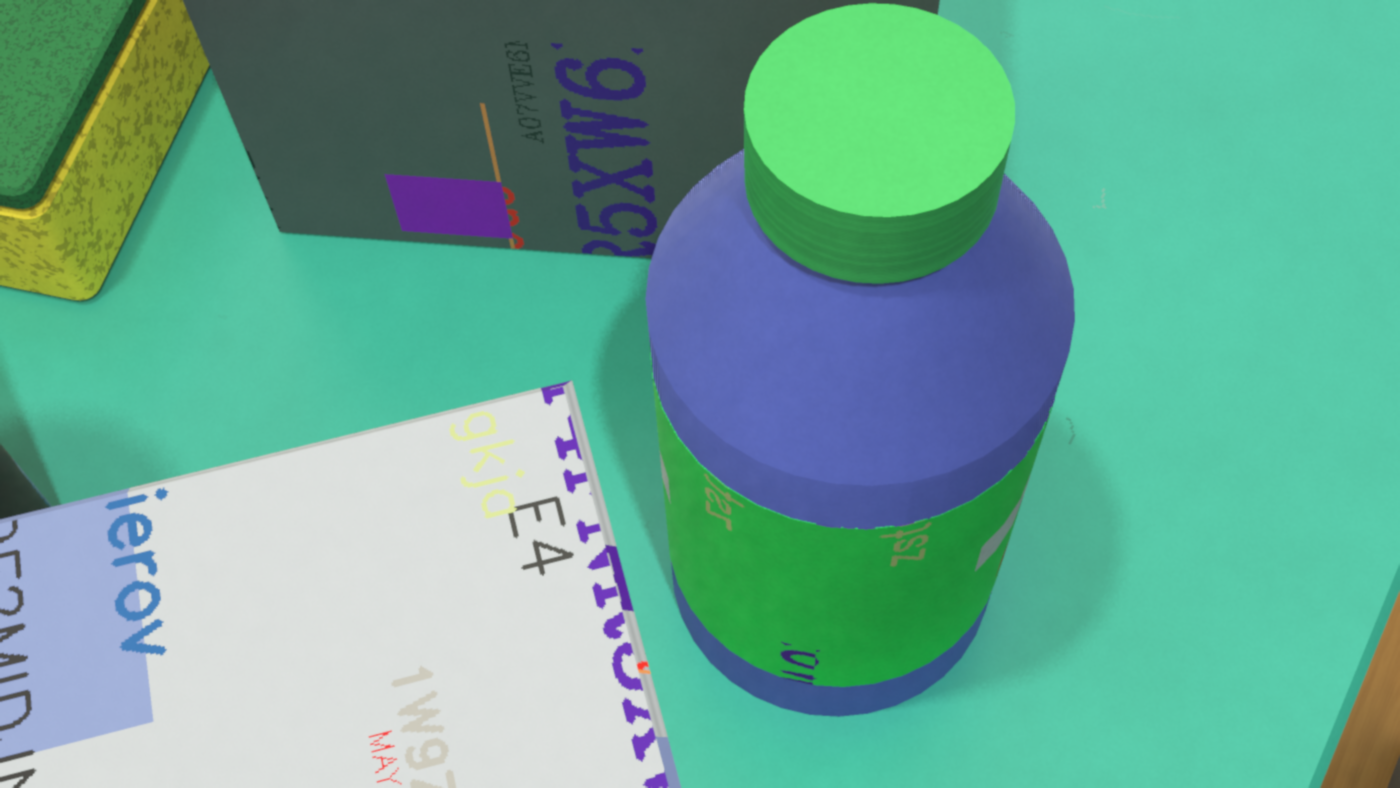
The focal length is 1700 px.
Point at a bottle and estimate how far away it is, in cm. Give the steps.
Pixel: (854, 363)
Endpoints: (646, 292), (1047, 422)
Size in pixels = √((1047 - 646)² + (422 - 292)²) = 422 px
True size ≈ 5.4 cm
Distance from the camera = focal length × true size / size in pixels = 1700 × 5.4 / 422 = 21.8 cm
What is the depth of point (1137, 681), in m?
0.286
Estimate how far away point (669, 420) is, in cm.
22.7
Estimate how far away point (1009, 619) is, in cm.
29.2
